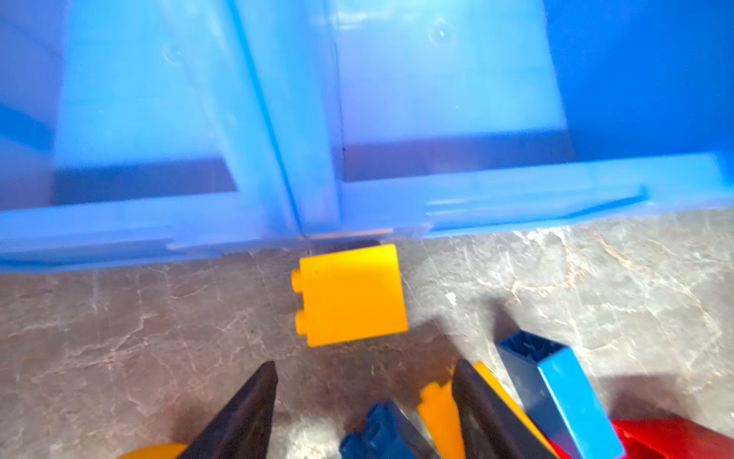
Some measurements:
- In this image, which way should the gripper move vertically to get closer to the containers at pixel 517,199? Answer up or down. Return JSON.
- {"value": "up"}
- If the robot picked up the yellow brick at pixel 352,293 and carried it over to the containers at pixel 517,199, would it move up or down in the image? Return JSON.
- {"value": "up"}
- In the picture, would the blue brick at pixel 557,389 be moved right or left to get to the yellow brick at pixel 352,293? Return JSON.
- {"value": "left"}
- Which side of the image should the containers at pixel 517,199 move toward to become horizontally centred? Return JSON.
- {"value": "left"}
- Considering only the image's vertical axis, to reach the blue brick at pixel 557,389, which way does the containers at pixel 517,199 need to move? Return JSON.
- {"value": "down"}
